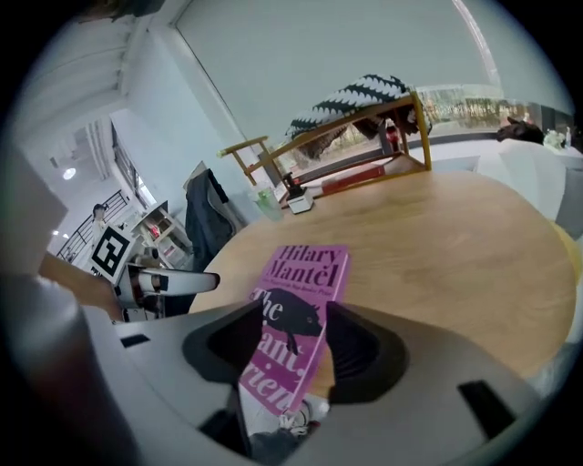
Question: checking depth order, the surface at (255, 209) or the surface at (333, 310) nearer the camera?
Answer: the surface at (333, 310)

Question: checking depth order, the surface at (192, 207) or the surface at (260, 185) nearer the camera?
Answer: the surface at (260, 185)

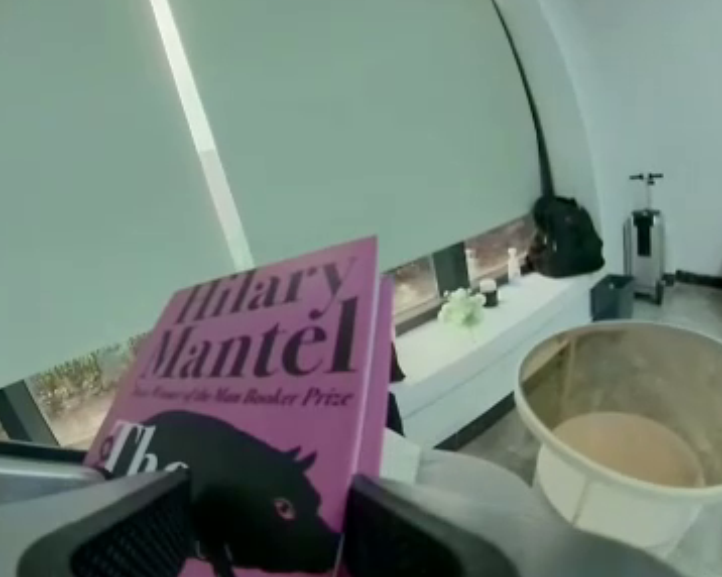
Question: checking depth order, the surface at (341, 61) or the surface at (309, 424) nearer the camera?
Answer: the surface at (309, 424)

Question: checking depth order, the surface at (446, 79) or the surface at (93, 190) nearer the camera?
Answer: the surface at (93, 190)

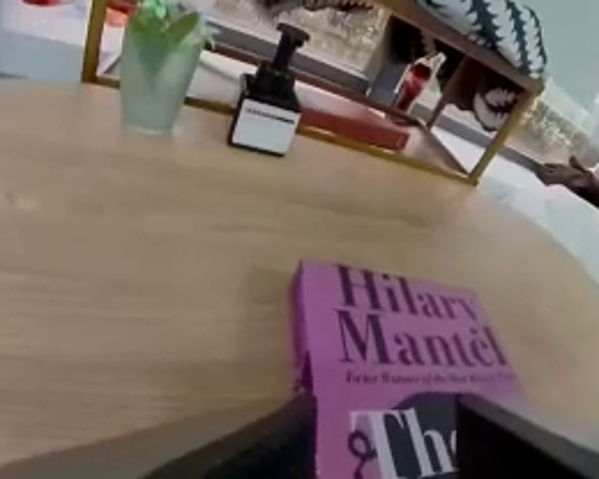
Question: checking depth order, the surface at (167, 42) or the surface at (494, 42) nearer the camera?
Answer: the surface at (167, 42)

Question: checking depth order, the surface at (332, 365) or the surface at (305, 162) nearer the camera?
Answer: the surface at (332, 365)

